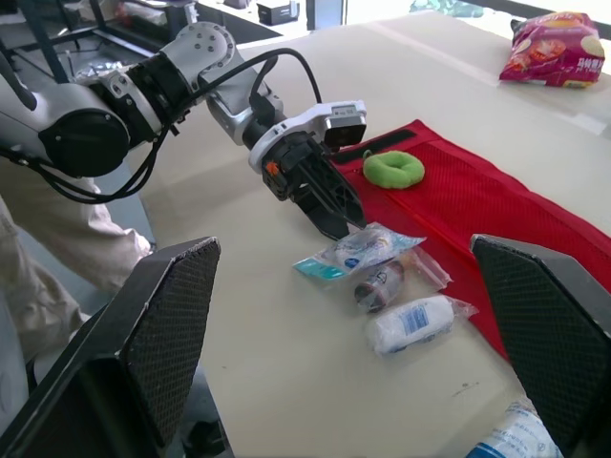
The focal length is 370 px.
[INFO] nearer item, the red fabric vs the white packet @ <418, 320>: white packet
[INFO] the white packet @ <418, 320> grasp width (cm): 3
